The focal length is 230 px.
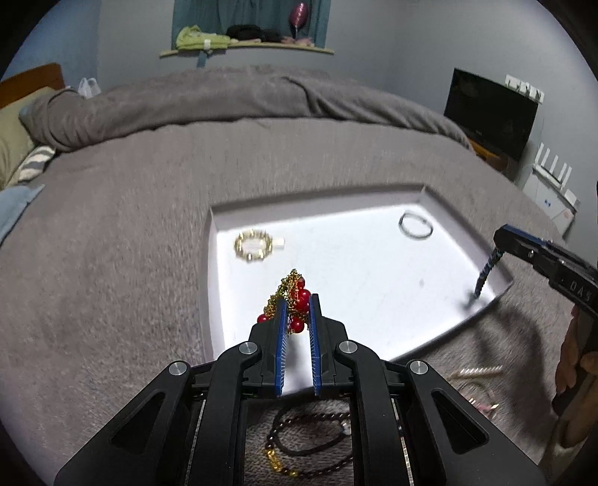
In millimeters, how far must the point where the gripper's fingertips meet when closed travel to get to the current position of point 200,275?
81

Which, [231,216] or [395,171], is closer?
[231,216]

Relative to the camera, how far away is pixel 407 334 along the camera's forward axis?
168mm

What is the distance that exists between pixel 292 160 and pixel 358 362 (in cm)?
37.0

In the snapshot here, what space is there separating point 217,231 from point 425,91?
2.122 metres

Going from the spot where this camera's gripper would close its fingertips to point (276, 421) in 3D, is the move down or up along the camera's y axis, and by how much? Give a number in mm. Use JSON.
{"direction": "down", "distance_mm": 75}

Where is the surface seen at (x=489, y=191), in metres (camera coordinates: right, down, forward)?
(0.459, -0.133, 0.405)

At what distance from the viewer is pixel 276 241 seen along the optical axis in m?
0.237

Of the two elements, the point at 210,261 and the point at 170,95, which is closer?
the point at 210,261

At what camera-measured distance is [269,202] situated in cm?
24.3

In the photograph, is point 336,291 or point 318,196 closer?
point 336,291

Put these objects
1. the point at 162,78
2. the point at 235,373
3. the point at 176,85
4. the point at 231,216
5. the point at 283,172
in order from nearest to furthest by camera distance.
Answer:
the point at 235,373 → the point at 231,216 → the point at 283,172 → the point at 176,85 → the point at 162,78

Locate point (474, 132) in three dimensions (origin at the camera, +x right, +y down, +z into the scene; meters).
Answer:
(1.194, -0.781, 1.084)

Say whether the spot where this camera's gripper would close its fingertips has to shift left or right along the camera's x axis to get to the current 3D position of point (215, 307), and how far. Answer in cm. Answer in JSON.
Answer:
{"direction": "left", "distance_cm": 6.5}

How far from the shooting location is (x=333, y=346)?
8.0cm

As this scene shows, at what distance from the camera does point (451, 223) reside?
0.836 feet

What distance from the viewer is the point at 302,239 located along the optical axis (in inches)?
9.55

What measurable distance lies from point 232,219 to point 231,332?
0.407 ft

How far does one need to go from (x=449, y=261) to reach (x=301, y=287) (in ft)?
0.649

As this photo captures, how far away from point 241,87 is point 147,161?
380 millimetres

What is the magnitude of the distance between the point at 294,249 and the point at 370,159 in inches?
11.78

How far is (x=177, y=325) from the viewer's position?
0.158 metres

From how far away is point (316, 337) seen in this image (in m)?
0.085

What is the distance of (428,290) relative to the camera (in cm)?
19.9

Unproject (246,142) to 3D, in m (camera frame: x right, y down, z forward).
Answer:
(-0.110, -0.215, 0.435)

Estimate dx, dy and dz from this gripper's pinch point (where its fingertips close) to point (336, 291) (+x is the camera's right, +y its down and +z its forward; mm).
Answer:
(33, 4, 68)

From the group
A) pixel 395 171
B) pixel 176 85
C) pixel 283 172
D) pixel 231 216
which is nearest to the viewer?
pixel 231 216
